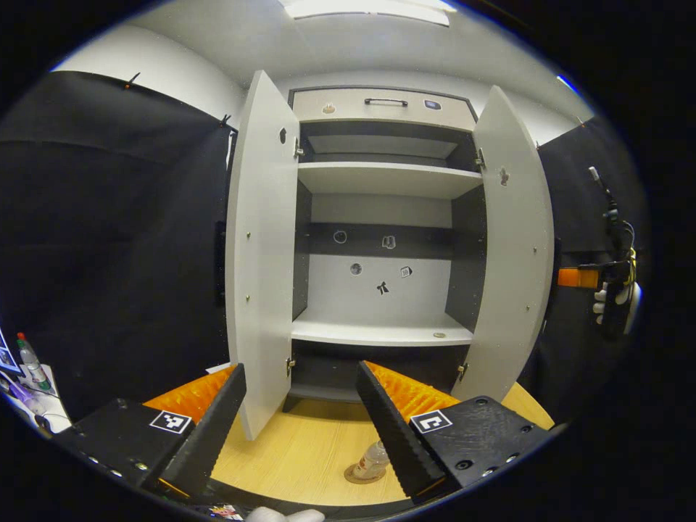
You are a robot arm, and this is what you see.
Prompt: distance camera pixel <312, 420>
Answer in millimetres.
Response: 533 millimetres.

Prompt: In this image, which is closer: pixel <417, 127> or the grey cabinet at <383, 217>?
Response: Pixel <417, 127>.

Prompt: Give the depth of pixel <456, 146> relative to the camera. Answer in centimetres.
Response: 56.9 centimetres.

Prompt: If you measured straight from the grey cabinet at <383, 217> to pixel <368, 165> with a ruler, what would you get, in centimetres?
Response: 28.1 centimetres.

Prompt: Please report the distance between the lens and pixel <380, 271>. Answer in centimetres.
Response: 75.8 centimetres.

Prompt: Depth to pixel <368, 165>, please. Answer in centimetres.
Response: 47.7 centimetres.

